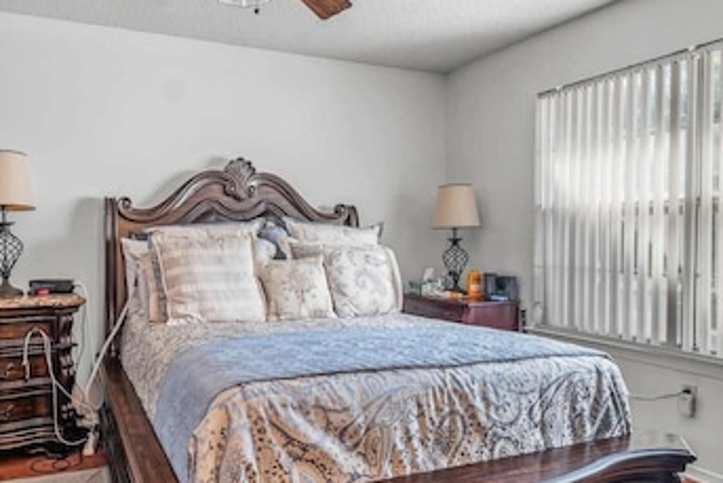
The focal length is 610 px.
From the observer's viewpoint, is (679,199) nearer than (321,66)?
Yes

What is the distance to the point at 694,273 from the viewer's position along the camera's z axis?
10.4ft

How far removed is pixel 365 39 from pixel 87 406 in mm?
2892

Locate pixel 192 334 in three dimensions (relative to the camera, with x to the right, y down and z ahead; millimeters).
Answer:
(-742, 403, 2594)

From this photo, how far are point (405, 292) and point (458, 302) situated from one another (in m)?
0.67

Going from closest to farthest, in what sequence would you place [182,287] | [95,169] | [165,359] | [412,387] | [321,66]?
[412,387] → [165,359] → [182,287] → [95,169] → [321,66]

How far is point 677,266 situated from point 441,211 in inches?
62.1

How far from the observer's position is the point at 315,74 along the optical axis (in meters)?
4.44

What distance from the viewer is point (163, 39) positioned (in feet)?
12.7

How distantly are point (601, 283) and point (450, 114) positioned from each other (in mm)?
1928

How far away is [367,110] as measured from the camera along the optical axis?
4.66m

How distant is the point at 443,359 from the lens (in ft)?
6.88

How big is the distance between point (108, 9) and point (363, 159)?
207 cm

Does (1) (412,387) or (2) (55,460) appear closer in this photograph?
(1) (412,387)

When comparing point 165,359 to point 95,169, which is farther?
point 95,169

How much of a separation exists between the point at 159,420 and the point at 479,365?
1152 mm

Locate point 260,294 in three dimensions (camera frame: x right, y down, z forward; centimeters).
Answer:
(-55, 28, 318)

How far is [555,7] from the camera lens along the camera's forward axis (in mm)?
3586

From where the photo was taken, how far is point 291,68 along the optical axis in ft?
14.2

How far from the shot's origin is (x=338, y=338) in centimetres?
241

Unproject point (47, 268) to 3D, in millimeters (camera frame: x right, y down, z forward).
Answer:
(-1953, 170, 3597)

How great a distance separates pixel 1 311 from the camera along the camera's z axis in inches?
116

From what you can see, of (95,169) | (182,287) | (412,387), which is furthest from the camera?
(95,169)
